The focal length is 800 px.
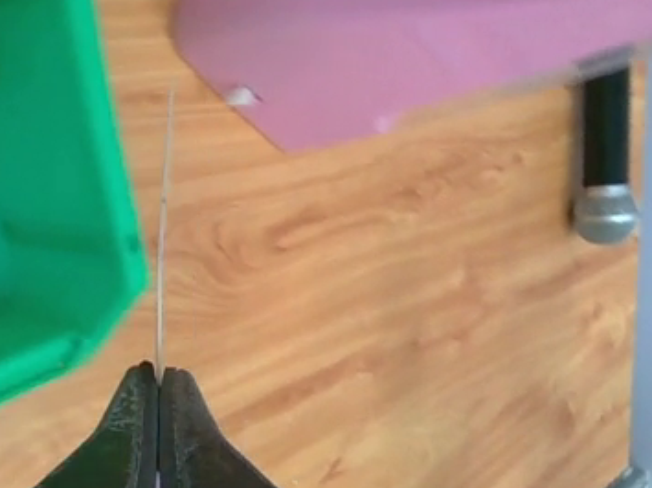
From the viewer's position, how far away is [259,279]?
1.428 ft

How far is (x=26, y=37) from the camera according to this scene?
0.253 meters

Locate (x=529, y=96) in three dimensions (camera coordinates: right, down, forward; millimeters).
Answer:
(152, -113, 664)

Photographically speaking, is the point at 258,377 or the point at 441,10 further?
the point at 258,377

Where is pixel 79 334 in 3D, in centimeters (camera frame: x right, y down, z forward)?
(-9.2, 3.4, 28.7)

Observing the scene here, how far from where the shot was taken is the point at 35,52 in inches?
9.95

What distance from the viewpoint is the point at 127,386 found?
12.6 cm

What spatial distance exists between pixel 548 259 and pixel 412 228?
0.700 ft

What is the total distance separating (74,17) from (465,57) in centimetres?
16.0

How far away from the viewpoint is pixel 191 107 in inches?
15.18

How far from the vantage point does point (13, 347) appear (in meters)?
0.273

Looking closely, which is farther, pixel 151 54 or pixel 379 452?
pixel 379 452

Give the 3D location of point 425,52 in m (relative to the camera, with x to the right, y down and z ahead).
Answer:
(0.037, -0.076, 0.335)

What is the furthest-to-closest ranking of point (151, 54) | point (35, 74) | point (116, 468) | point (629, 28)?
point (151, 54), point (629, 28), point (35, 74), point (116, 468)

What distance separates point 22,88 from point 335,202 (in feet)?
0.806

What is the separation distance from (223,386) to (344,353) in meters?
0.105

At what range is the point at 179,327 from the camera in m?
0.391

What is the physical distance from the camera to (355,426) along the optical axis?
0.519m

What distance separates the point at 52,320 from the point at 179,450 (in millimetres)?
212

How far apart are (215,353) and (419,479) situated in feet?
0.799

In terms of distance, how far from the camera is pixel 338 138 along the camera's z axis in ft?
1.355

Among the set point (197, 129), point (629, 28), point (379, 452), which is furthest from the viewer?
point (379, 452)

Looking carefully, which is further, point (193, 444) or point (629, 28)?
point (629, 28)
